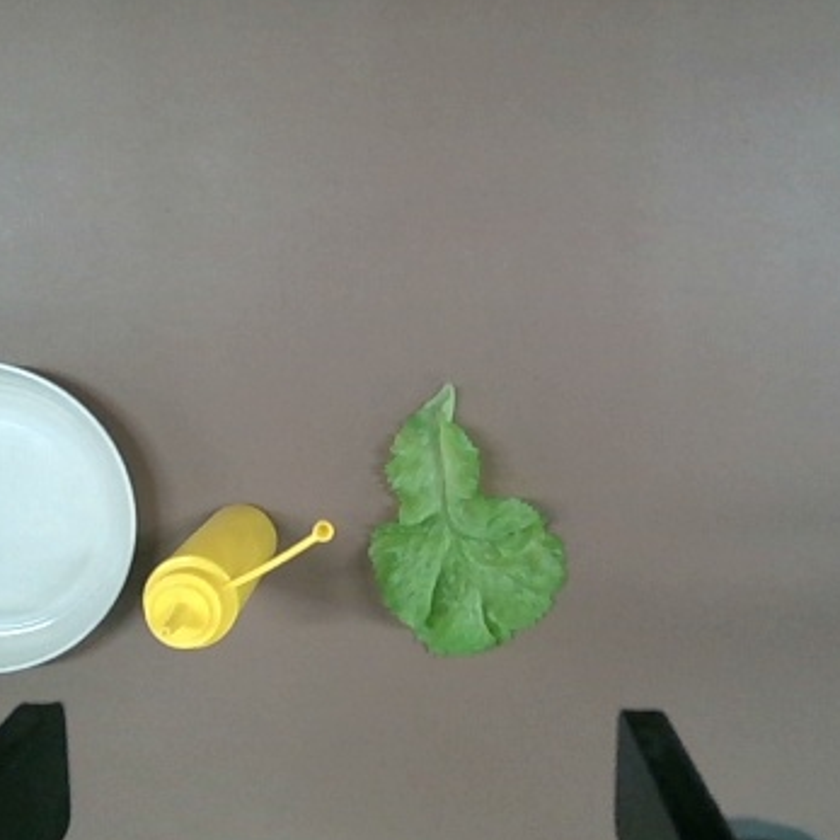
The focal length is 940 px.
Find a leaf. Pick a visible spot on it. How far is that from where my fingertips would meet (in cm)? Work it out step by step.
Where the fingertips would meet: pixel (350, 732), depth: about 16.4 cm
Leaf: pixel (468, 562), depth: about 59.5 cm
Ahead = object depth - fingertip depth = 59.5 - 16.4 = 43.1 cm
Right of the fingertips: about 4.6 cm
Down from the fingertips: about 4.9 cm
Distance = sqrt(ahead^2 + right^2 + down^2) = sqrt(43.1^2 + 4.6^2 + 4.9^2) = 43.6 cm
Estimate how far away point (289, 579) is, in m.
0.610
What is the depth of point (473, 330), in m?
0.595
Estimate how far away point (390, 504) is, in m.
0.605
